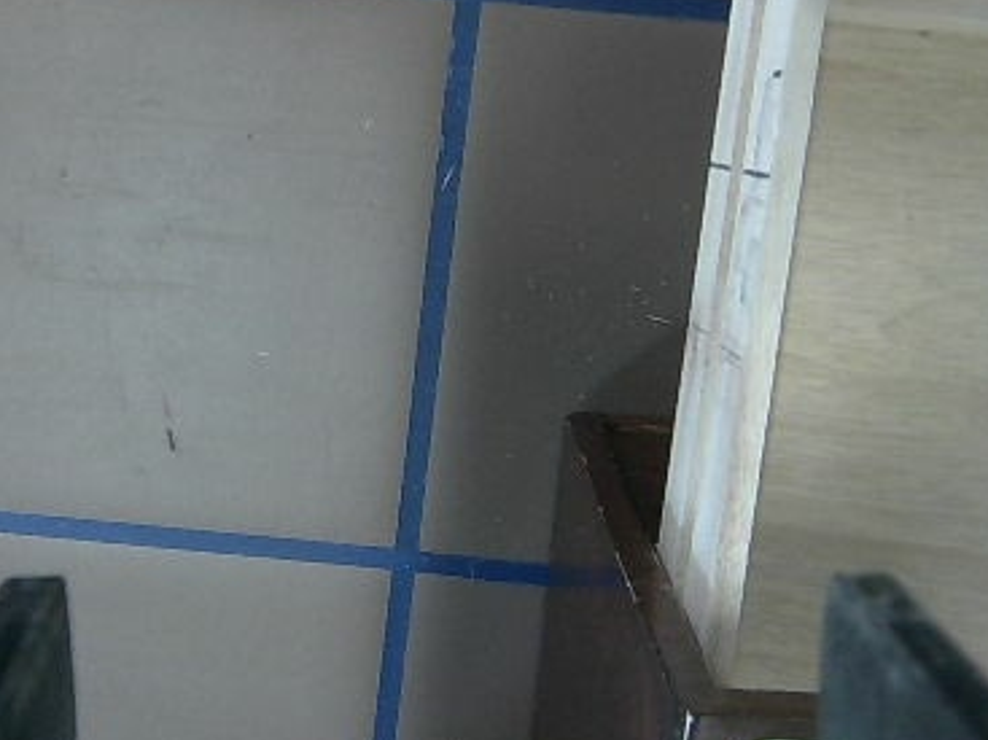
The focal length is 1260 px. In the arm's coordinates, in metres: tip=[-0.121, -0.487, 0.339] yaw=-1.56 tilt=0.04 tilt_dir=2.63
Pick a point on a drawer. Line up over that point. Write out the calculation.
Drawer: at (954, 259)
Spot straight below the gripper: (422, 173)
Offset right in the image ~ 0.156 m
Offset up in the image ~ -0.009 m
Image right, in the arm's axes = (cos(yaw), sin(yaw)) = (cos(-1.56), sin(-1.56)) = (0.011, -1.000)
Image up, in the arm's axes = (-sin(yaw), cos(yaw)) = (1.000, 0.011)
Move = offset right * image right + offset up * image up = 0.156 * (0.011, -1.000) + (-0.009) * (1.000, 0.011) = (-0.007, -0.156) m
Target = tip + move = (-0.121, -0.487) + (-0.007, -0.156) = (-0.128, -0.643) m
Distance to move = sqrt((-0.007)**2 + (-0.156)**2) = 0.156 m
Lined up before the move (within 0.02 m)? 0.156 >= 0.02, so no
